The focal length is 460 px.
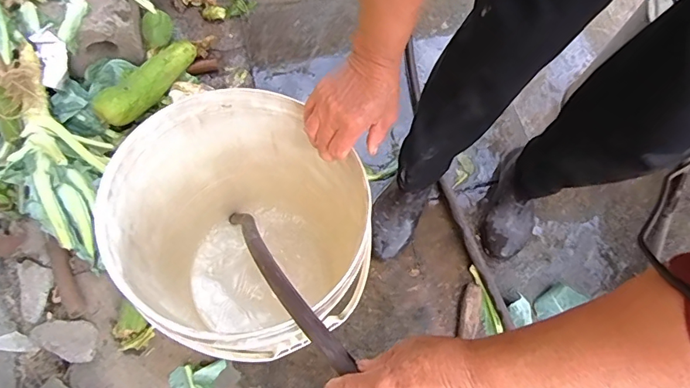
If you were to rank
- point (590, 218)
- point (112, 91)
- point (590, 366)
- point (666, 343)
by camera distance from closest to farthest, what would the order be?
point (666, 343) → point (590, 366) → point (112, 91) → point (590, 218)

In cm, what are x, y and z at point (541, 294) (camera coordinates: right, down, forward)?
(36.8, 18.8, 87.0)

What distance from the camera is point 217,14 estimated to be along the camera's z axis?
107.7cm

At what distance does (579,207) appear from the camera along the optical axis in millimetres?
961

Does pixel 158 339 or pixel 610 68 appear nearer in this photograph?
pixel 610 68

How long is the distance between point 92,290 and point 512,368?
2.479ft

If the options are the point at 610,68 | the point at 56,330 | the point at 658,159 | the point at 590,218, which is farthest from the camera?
the point at 590,218

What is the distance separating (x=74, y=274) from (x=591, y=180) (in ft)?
2.91

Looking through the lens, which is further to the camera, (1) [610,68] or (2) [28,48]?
(2) [28,48]

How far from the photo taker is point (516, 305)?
0.85 m

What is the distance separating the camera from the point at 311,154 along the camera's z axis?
663 millimetres

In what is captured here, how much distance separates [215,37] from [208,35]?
2.0 centimetres

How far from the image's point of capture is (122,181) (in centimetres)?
54.6

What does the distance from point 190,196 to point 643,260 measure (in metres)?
0.84

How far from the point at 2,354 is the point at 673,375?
910 mm

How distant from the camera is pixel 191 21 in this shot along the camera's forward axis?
1075 mm

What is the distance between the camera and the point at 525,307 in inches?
33.36

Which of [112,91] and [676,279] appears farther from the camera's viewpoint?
[112,91]

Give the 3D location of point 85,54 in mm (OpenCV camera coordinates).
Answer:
(-514, -276, 921)

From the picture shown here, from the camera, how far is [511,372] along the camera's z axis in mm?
321

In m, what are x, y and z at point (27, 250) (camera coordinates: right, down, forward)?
(-0.557, 0.099, 0.816)

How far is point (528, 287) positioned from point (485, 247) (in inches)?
4.29

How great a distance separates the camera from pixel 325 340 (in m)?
0.44
